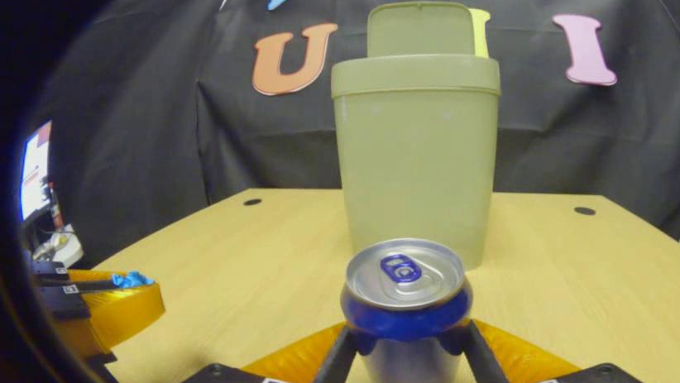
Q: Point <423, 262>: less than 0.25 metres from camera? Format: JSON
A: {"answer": true}
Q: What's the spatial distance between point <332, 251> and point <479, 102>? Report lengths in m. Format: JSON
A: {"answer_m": 0.324}
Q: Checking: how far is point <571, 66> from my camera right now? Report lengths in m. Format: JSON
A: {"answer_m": 0.442}
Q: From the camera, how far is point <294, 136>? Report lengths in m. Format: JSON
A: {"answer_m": 0.861}
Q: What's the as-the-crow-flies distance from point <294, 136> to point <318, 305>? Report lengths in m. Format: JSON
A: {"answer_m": 0.688}
